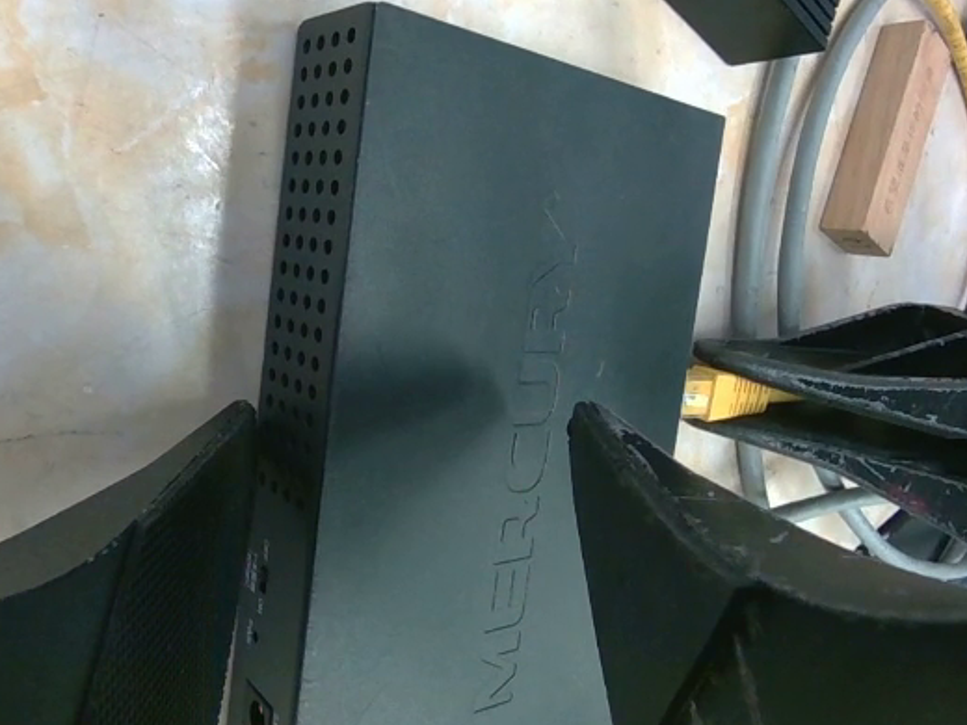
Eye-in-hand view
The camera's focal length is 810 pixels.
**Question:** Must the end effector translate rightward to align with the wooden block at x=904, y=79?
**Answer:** yep

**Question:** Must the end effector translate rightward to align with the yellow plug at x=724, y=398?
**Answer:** yep

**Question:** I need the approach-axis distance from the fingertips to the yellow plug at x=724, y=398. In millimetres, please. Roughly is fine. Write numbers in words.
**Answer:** forty-three millimetres

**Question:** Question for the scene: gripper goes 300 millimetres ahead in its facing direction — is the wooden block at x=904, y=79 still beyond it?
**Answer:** nope

